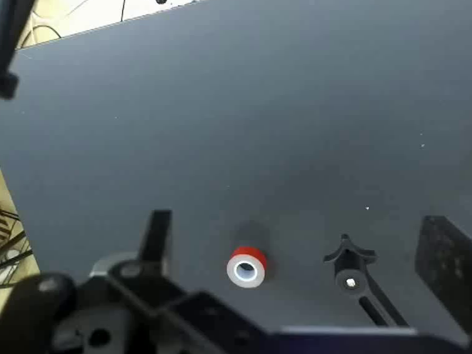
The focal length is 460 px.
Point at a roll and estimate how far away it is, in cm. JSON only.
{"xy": [247, 261], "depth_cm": 61.8}
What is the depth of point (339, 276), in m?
0.362
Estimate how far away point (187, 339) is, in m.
0.086
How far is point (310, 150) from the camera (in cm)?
56.8
